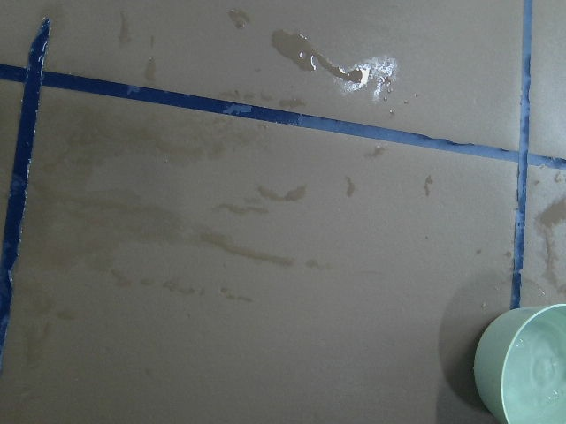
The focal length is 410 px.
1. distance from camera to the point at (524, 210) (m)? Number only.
0.369
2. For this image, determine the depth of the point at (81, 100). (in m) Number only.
0.280
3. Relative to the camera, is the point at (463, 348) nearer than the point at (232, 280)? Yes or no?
no
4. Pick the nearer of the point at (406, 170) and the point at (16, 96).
point at (16, 96)
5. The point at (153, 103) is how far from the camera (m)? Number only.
0.292
